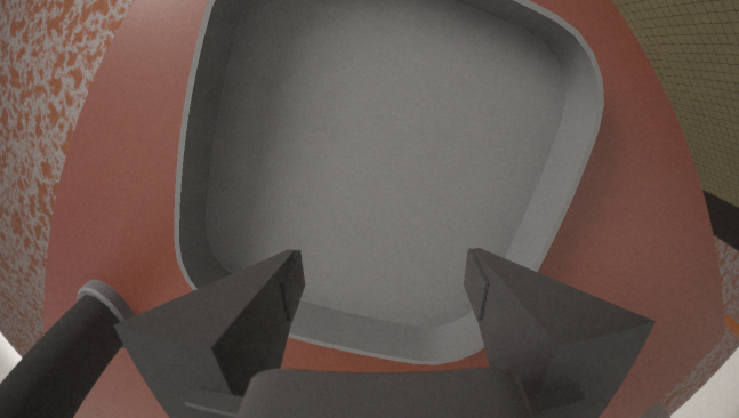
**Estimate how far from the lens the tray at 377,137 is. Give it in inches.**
Roughly 8.5 in from the viewpoint.

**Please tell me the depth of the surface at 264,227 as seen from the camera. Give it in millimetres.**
About 242 mm.

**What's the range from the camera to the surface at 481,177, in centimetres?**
Estimated at 22.3 cm.

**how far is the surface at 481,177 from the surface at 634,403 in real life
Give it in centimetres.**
Approximately 55.8 cm.

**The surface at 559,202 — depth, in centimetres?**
Depth: 19.2 cm.

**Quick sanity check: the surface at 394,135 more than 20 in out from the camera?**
nope

